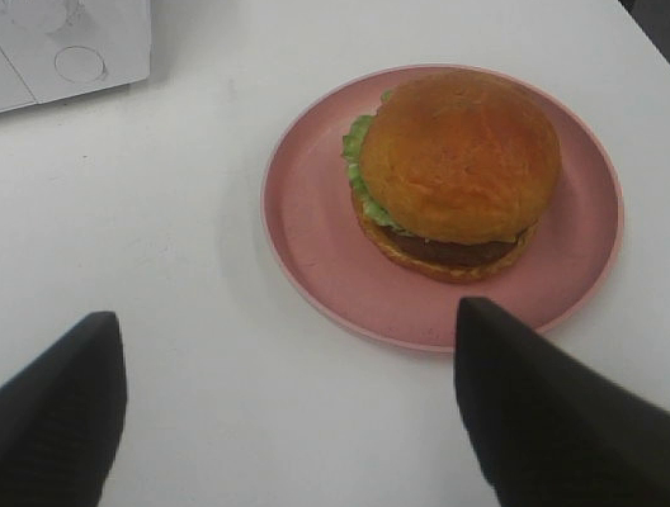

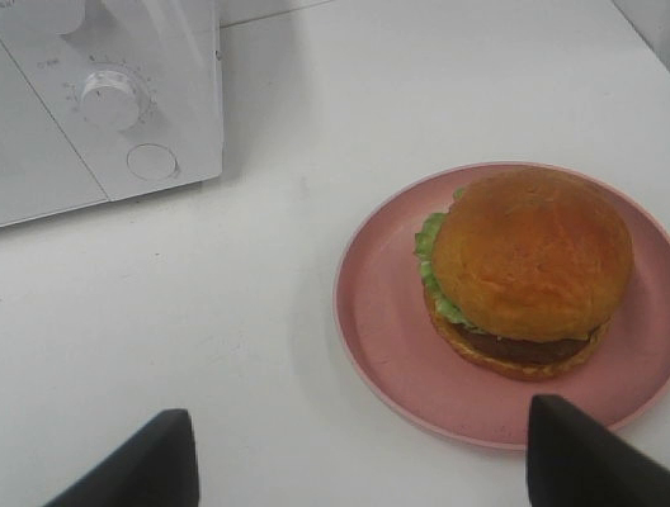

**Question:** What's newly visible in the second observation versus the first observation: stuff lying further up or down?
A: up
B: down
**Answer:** A

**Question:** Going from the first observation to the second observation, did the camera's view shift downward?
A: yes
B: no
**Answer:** B

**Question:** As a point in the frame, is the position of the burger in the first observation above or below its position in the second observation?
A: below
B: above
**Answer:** B

